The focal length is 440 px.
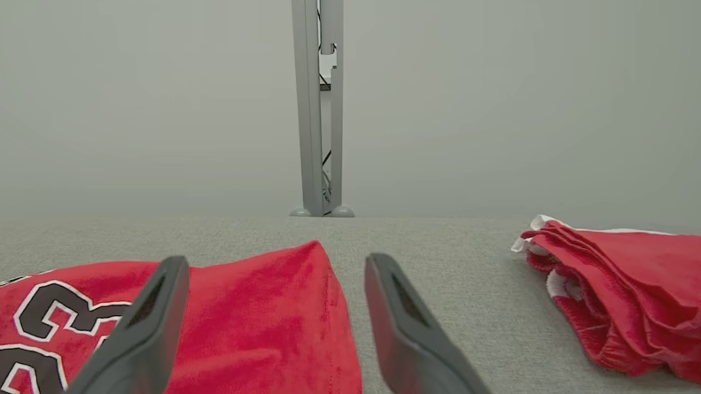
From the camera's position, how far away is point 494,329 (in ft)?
0.942

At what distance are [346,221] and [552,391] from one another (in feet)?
0.739

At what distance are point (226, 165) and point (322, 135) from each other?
0.543ft

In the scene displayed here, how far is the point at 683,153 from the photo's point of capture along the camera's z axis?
0.693 m

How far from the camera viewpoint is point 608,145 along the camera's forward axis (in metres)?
0.691

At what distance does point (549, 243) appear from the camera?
31.5cm

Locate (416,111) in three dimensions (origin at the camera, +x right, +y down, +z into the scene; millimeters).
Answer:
(94, -127, 677)

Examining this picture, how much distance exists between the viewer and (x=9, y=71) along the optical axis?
62.5cm

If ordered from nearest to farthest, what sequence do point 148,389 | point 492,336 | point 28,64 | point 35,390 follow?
1. point 148,389
2. point 35,390
3. point 492,336
4. point 28,64

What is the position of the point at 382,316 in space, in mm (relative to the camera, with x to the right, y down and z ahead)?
(6, 24, 91)

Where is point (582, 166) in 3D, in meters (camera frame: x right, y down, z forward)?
(0.334, -0.045, 0.707)

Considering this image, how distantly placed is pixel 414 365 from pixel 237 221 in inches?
14.47

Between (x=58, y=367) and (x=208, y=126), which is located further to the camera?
(x=208, y=126)

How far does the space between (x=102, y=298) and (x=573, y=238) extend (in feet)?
1.007

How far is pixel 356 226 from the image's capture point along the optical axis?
42.0 centimetres

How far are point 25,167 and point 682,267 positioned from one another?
883 mm

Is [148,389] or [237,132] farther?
[237,132]

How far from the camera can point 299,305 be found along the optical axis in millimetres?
261

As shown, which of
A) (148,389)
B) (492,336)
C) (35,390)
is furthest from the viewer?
(492,336)

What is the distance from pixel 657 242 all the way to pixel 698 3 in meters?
0.453

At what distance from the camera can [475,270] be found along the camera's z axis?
1.147ft

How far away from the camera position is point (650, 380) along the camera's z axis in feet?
0.848

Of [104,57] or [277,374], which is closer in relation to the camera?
[277,374]
